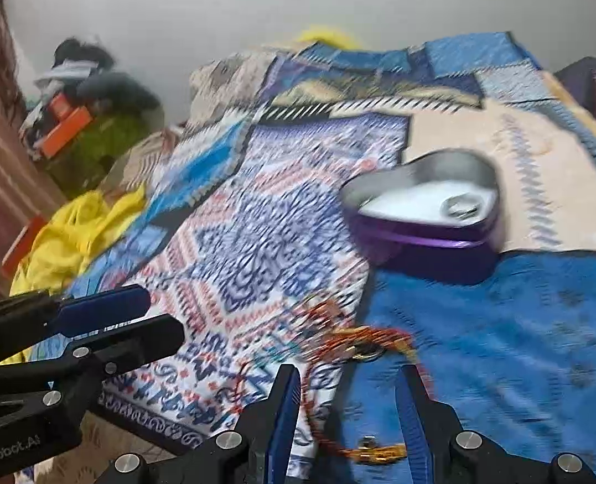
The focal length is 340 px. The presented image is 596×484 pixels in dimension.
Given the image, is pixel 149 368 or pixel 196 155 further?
pixel 196 155

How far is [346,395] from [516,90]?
580 mm

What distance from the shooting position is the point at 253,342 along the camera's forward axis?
178mm

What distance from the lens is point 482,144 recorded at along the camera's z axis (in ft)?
0.812

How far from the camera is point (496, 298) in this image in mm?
136

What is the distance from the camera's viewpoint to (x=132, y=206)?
2.001ft

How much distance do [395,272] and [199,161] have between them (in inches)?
10.34

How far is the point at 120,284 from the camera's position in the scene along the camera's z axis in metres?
0.216

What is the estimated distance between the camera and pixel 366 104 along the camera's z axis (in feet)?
1.085

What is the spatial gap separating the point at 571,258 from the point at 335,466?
0.151 meters

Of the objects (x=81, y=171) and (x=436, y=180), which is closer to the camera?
(x=436, y=180)

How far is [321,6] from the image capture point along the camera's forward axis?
45.86 inches

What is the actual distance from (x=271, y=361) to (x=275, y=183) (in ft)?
0.557

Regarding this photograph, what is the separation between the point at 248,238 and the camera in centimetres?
24.6

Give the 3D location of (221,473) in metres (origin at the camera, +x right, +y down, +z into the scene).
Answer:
(-0.019, 0.050, 0.061)

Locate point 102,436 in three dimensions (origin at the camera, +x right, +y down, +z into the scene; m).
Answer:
(-0.107, 0.095, 0.137)

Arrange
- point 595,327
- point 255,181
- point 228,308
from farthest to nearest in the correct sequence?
point 255,181, point 228,308, point 595,327
